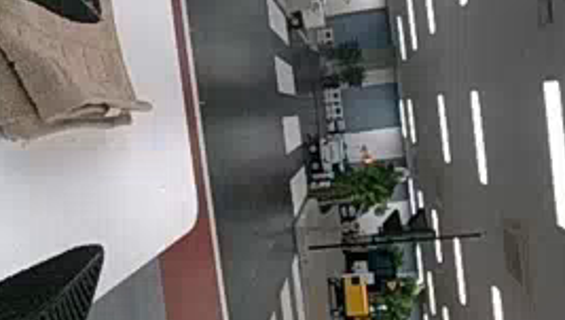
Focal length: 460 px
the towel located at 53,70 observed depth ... 28.6cm
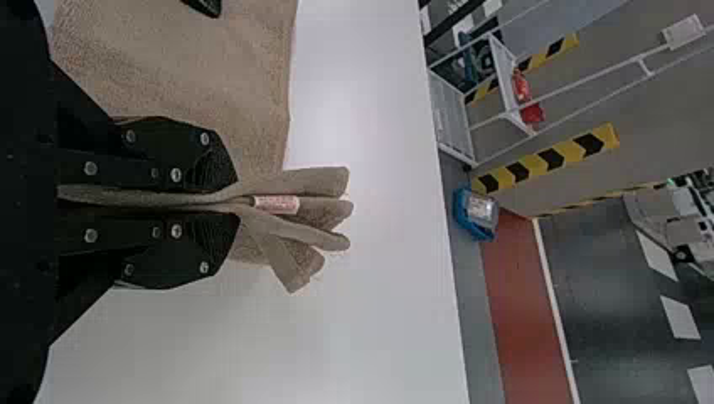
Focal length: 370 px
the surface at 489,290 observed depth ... 211.5cm
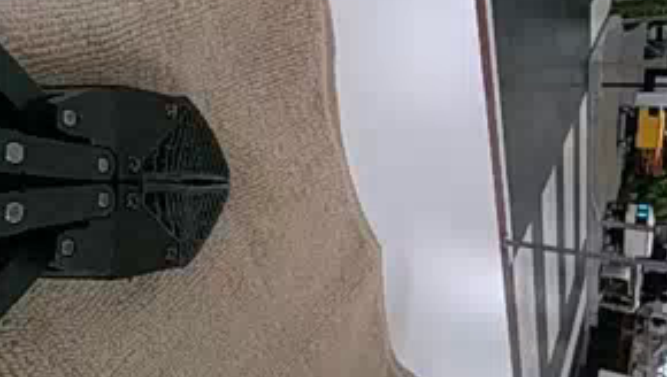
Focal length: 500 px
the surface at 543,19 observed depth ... 353.4cm
